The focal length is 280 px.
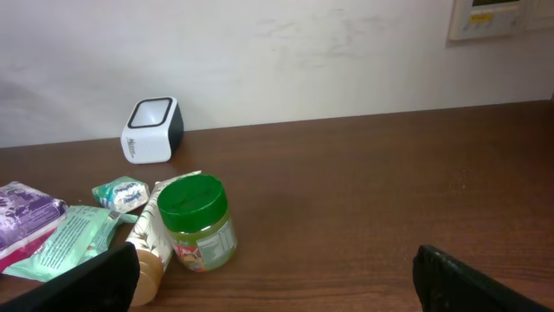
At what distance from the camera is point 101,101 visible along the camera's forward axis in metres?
0.616

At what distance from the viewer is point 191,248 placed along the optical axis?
0.908ft

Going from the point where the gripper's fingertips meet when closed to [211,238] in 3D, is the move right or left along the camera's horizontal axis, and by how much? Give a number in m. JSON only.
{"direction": "left", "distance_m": 0.062}

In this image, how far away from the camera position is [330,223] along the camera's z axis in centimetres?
34.2

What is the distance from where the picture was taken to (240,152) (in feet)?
1.705

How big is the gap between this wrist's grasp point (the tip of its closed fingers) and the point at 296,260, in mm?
220

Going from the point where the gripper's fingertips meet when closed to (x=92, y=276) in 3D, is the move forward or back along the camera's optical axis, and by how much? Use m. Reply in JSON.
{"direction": "back", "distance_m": 0.023}

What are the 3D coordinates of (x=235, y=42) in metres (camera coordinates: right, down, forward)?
(-0.077, -0.221, 0.549)

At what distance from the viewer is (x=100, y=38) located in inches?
21.72

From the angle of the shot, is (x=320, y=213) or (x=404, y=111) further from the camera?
(x=404, y=111)

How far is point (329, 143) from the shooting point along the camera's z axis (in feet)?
1.692

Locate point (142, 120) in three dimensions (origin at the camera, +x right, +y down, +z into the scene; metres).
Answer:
(-0.249, -0.066, 0.527)

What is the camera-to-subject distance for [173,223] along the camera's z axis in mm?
264

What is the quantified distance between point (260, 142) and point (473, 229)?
0.363 metres

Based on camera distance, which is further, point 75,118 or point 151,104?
point 75,118

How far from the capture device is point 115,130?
650 millimetres

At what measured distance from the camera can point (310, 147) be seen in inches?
20.10

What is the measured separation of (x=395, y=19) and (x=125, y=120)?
60.3 centimetres

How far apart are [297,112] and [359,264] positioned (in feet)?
1.277

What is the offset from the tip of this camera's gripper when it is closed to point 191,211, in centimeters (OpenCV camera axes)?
(-7.6, 1.7, 16.3)

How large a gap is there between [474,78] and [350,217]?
44.5 centimetres

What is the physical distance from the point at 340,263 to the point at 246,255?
0.337 ft

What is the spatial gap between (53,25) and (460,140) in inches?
30.91

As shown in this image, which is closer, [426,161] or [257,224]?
[257,224]

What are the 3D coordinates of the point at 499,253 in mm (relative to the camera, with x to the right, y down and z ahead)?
(225, 99, 279)

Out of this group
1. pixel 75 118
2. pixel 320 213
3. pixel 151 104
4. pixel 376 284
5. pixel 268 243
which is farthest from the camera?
pixel 75 118

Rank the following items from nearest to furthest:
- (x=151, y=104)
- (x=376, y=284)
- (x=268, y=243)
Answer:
(x=376, y=284), (x=268, y=243), (x=151, y=104)
